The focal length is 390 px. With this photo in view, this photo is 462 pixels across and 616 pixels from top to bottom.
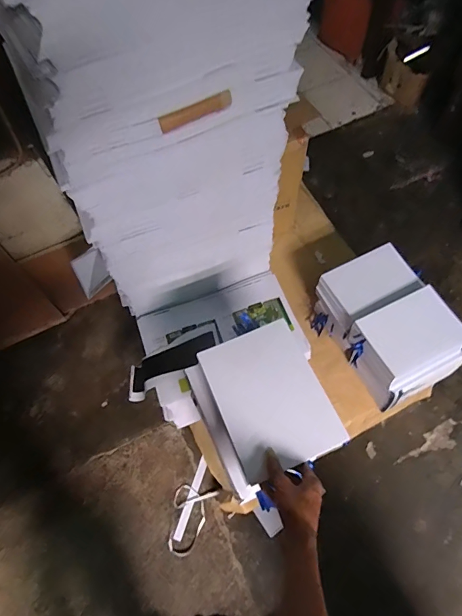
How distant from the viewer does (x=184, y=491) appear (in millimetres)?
1181

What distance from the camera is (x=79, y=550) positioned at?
44.22 inches

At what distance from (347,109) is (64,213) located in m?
1.462

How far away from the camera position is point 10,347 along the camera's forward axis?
1.378 m

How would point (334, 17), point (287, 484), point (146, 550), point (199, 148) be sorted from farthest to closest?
point (334, 17), point (146, 550), point (199, 148), point (287, 484)

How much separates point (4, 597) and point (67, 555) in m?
0.194

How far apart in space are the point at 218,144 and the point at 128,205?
7.56 inches

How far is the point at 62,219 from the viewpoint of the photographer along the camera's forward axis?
45.04 inches

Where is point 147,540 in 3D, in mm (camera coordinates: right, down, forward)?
(-241, 667, 1127)

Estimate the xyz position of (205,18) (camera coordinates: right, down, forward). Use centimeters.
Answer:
(-3.4, -38.4, 52.1)

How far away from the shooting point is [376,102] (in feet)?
6.278

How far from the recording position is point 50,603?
1.065 meters

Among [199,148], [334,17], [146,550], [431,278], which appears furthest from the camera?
[334,17]

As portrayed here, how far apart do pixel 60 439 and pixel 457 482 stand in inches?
48.63

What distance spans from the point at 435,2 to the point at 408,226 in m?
0.995

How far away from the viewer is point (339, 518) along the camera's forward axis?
1129mm

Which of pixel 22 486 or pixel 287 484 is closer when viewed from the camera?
pixel 287 484

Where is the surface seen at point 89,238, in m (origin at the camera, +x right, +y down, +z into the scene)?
(-0.267, -0.132, 0.740)

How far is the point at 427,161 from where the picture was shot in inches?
69.17

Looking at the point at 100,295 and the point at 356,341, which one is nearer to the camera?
the point at 356,341

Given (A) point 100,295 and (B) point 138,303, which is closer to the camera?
(B) point 138,303

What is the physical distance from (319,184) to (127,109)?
1278mm

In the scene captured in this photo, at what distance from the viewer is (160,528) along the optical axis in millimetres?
1140
